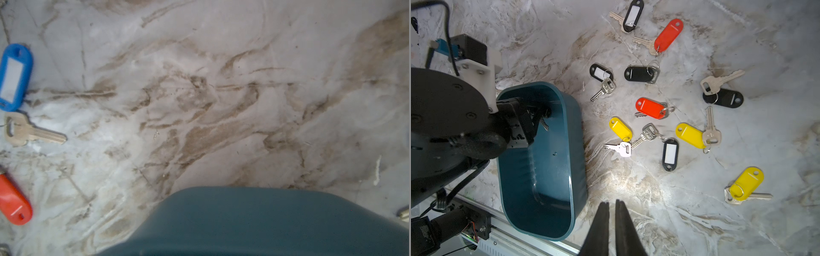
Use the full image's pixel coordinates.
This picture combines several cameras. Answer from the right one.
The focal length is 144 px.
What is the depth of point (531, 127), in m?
0.219
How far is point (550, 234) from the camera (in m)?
0.243
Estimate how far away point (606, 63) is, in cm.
25.5
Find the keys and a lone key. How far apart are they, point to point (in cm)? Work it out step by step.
Keys: pixel (650, 108), depth ≈ 23.1 cm
Lone key: pixel (545, 126), depth ≈ 30.4 cm
Gap in the image plane ≈ 20.5 cm
Depth gap = 30.4 - 23.1 = 7.3 cm
Total distance = √(gap in the image plane² + depth gap²) = √(20.5² + 7.3²) = 21.8 cm
